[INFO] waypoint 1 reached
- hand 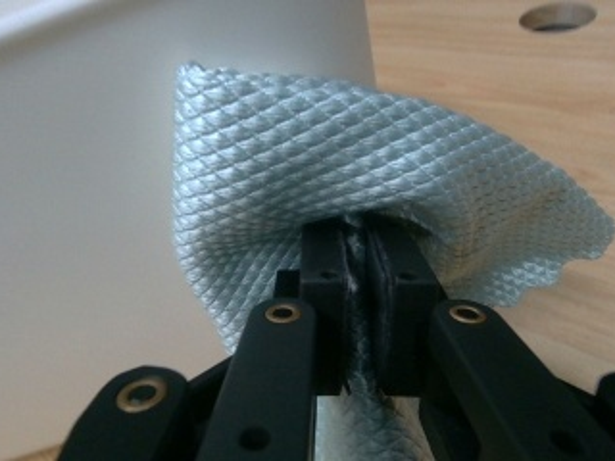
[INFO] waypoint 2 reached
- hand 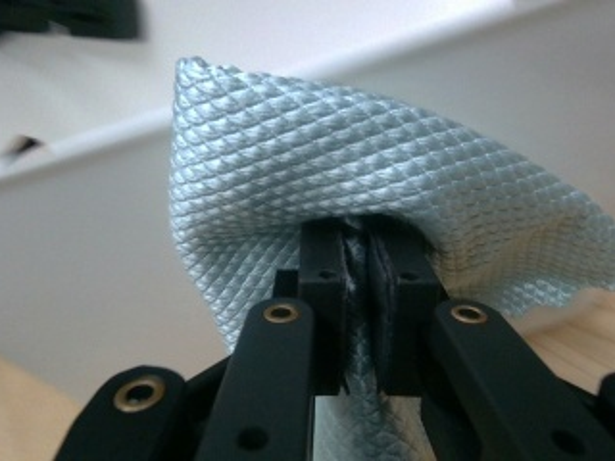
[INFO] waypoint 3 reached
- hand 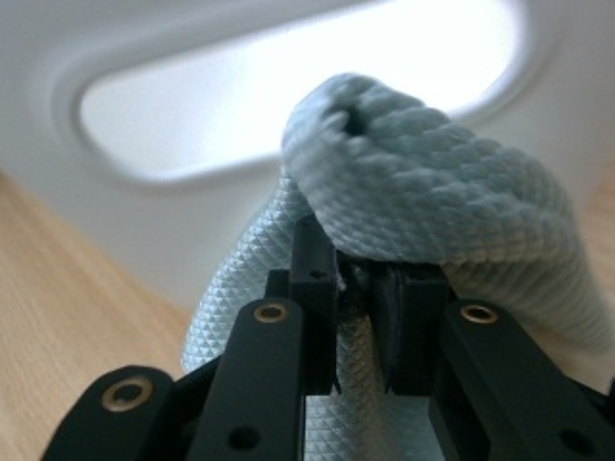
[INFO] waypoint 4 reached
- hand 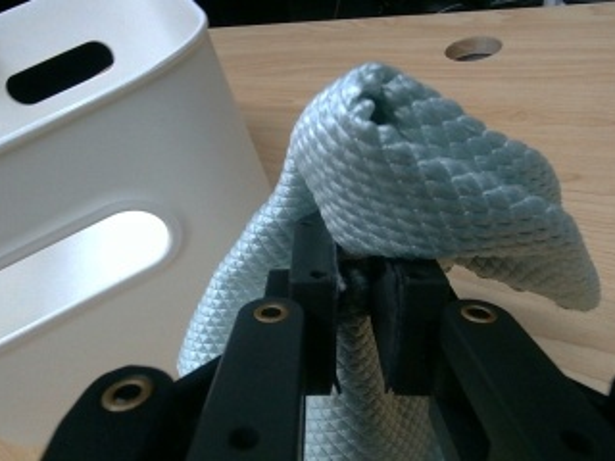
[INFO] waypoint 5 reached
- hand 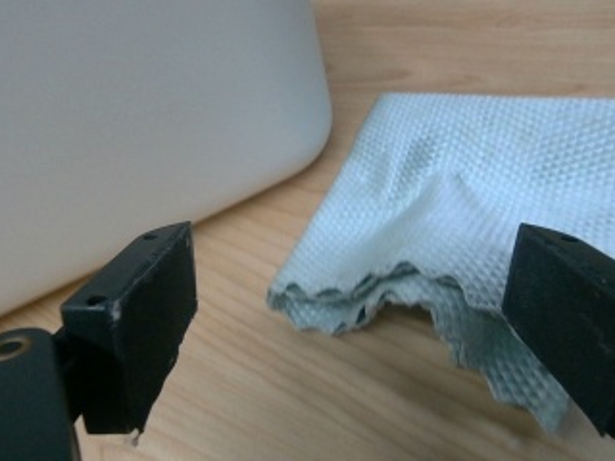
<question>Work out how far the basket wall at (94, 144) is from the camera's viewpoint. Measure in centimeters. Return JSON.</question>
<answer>{"answer_cm": 14.2}</answer>
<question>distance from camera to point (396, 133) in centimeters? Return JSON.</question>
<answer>{"answer_cm": 18.7}</answer>
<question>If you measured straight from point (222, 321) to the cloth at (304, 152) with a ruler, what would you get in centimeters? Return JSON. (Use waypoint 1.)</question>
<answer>{"answer_cm": 4.8}</answer>
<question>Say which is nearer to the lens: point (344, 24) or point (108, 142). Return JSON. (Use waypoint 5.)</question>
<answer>{"answer": "point (108, 142)"}</answer>
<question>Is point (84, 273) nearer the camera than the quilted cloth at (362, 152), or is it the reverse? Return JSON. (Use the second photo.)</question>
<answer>{"answer": "quilted cloth at (362, 152)"}</answer>
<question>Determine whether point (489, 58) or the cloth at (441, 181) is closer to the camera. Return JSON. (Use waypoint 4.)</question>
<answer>{"answer": "cloth at (441, 181)"}</answer>
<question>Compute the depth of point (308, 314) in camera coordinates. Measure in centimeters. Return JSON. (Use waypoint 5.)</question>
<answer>{"answer_cm": 14.9}</answer>
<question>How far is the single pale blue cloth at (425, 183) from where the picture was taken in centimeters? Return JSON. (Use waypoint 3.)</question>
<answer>{"answer_cm": 8.0}</answer>
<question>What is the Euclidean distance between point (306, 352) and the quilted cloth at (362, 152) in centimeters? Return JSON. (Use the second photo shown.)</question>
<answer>{"answer_cm": 4.2}</answer>
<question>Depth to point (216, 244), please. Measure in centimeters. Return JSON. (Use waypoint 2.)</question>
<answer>{"answer_cm": 9.8}</answer>
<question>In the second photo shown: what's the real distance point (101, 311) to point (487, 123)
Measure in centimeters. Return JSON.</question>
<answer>{"answer_cm": 11.9}</answer>
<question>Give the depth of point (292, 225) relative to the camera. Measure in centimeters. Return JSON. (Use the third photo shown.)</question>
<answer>{"answer_cm": 9.9}</answer>
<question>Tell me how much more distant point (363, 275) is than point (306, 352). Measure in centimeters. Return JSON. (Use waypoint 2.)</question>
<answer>{"answer_cm": 3.1}</answer>
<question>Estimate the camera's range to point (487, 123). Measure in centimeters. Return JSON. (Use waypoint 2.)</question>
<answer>{"answer_cm": 9.4}</answer>
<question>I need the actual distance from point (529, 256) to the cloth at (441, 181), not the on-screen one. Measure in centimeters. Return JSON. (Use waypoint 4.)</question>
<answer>{"answer_cm": 3.2}</answer>
